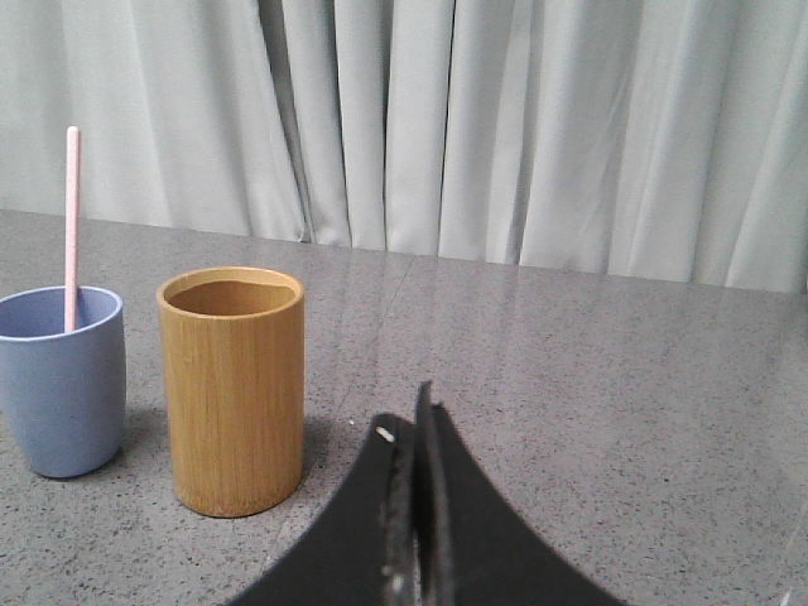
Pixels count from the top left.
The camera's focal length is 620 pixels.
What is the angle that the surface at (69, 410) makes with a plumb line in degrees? 6
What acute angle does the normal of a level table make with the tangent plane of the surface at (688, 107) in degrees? 2
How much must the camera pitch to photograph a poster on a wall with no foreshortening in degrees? 23
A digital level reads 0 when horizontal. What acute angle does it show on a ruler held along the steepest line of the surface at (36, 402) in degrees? 84
